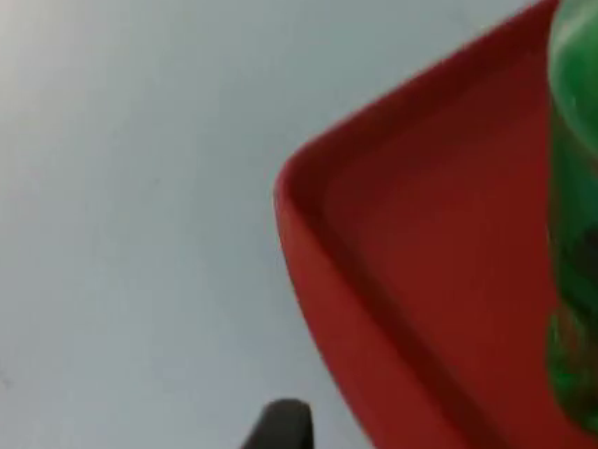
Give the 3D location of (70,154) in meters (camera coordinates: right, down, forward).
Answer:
(-0.104, -0.032, 0.396)

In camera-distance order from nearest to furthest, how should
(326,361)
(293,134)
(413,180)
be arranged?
(326,361)
(413,180)
(293,134)

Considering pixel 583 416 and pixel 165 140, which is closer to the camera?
pixel 583 416

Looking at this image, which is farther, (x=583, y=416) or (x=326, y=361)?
(x=326, y=361)

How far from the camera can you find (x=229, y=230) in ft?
1.155

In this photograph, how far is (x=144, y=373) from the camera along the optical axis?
323 mm

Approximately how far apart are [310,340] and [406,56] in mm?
148

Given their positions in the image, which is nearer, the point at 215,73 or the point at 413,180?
the point at 413,180

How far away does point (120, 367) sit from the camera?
12.87 inches

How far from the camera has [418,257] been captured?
1.054 ft

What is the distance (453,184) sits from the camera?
0.336 metres

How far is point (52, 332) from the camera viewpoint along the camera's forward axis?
34.2 cm

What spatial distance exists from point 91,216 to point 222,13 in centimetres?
12.9

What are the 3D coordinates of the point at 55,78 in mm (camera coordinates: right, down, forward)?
(-119, -72, 428)

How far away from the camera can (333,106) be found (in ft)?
1.245

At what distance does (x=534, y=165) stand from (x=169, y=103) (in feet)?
0.562

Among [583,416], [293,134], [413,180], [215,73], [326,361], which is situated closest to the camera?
[583,416]

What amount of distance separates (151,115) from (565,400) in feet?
0.747

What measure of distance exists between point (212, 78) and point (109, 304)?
0.123 m

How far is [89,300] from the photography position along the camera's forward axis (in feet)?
1.139

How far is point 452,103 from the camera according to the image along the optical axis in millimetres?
356

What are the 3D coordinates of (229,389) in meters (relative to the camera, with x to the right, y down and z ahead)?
(-0.025, 0.060, 0.312)
